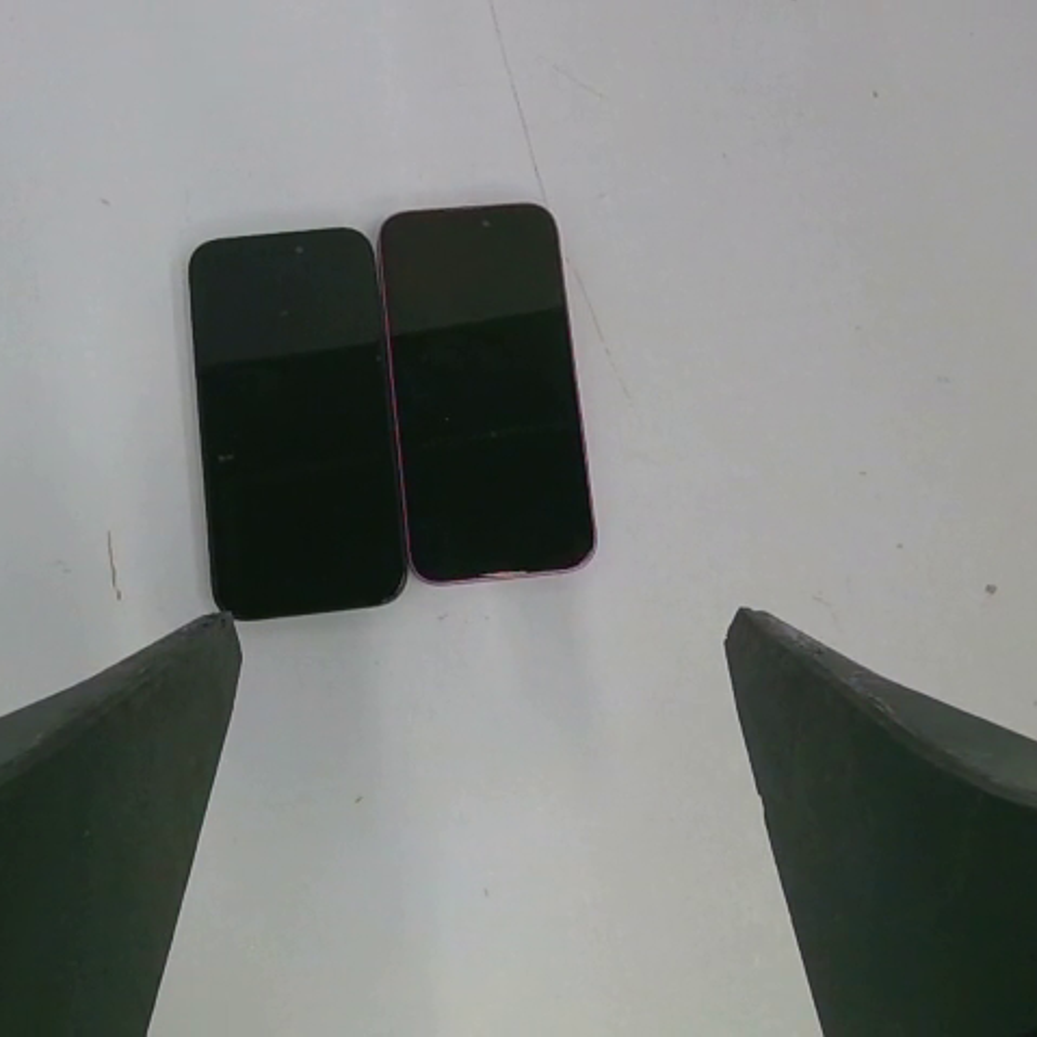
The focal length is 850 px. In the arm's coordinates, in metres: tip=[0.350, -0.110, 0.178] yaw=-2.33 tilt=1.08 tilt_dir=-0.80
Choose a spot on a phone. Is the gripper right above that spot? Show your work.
Phone: pixel (492, 442)
Where the gripper would land: (460, 660)
Offset right in the image ≈ 0.012 m
Offset up in the image ≈ 0.083 m
Image right, in the arm's axes = (cos(yaw), sin(yaw)) = (cos(-2.33), sin(-2.33)) = (-0.688, -0.725)
Image up, in the arm's axes = (-sin(yaw), cos(yaw)) = (0.725, -0.688)
Move = offset right × image right + offset up × image up = 0.012 × (-0.688, -0.725) + 0.083 × (0.725, -0.688) = (0.052, -0.066) m
Goal = tip + move = (0.350, -0.110) + (0.052, -0.066) = (0.402, -0.176) m
Length of the move = √(0.052² + (-0.066)²) = 0.084 m
Lined up (within 0.02 m)? 0.084 ≥ 0.02, so no
